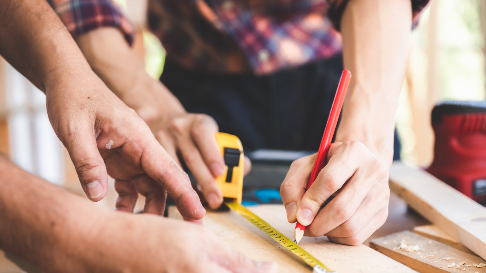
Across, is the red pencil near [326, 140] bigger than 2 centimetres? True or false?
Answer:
false
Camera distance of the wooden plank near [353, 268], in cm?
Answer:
46.7
